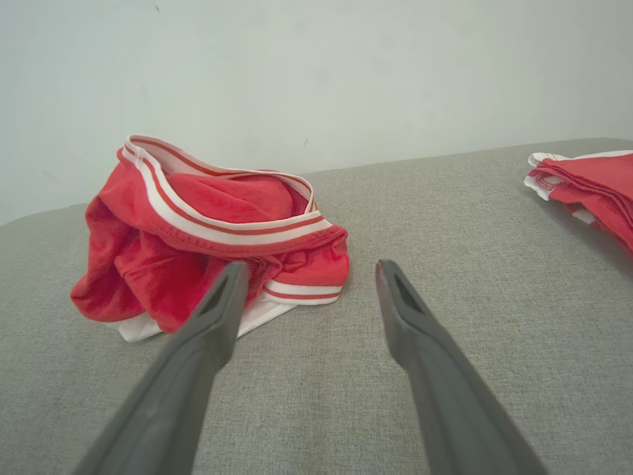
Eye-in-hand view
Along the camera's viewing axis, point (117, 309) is 21.2 cm out.
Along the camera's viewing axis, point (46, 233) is 45.2 cm out.
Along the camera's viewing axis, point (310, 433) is 17.2 cm out.
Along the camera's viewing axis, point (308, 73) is 54.6 cm out.
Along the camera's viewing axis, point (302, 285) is 22.6 cm out.
